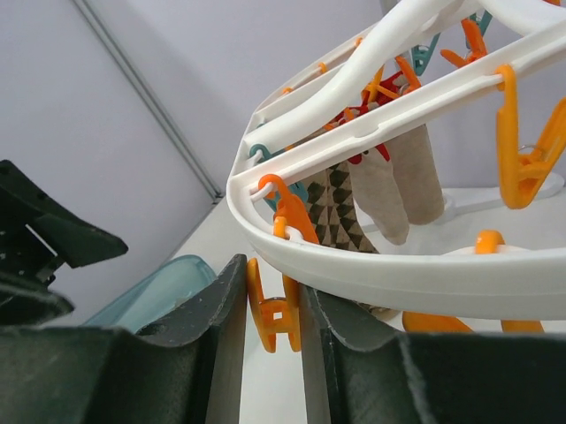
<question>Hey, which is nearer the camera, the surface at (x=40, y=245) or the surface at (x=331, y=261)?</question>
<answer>The closer one is the surface at (x=331, y=261).</answer>
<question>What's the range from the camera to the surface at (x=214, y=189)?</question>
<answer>111.1 cm.</answer>
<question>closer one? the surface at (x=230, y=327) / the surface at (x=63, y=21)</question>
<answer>The surface at (x=230, y=327).</answer>
